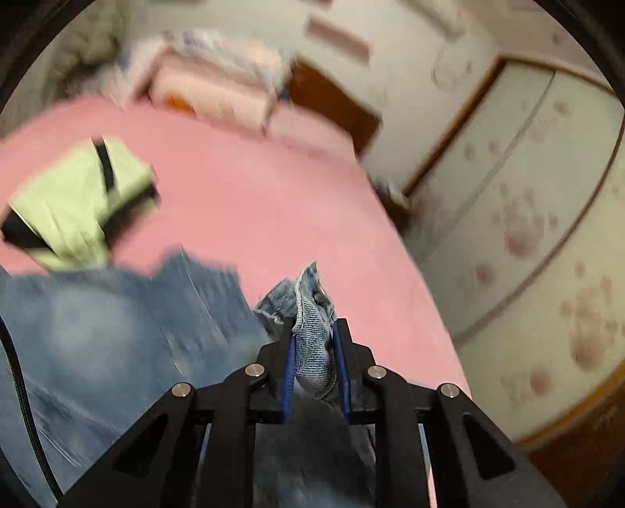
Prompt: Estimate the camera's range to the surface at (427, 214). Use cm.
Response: Roughly 173.5 centimeters from the viewpoint.

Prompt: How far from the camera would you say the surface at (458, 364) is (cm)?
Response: The surface at (458, 364) sits about 56.5 centimeters away.

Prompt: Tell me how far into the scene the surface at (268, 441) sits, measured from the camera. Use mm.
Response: Somewhere near 235 millimeters.

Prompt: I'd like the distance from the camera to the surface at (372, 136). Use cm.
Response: I'd estimate 155.8 centimeters.

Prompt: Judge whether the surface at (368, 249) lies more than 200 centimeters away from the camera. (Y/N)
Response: N.

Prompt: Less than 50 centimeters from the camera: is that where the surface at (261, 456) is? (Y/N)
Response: Y.

